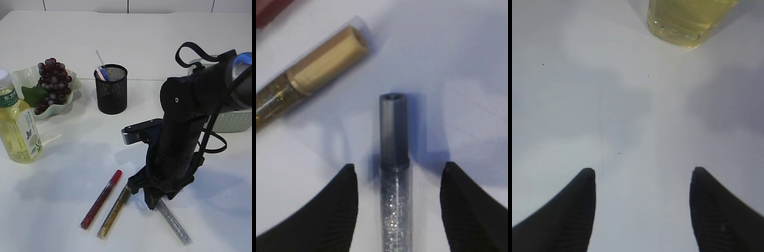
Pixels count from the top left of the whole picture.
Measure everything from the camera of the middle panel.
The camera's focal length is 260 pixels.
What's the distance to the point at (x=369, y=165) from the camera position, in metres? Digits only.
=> 0.128
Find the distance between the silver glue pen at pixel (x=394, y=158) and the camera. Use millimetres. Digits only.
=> 110
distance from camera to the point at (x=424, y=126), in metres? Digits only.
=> 0.115
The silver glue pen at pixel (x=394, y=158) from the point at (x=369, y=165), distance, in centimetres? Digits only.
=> 2.2
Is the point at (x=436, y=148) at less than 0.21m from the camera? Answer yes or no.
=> Yes.
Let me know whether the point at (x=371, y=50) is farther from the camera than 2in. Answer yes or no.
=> Yes.
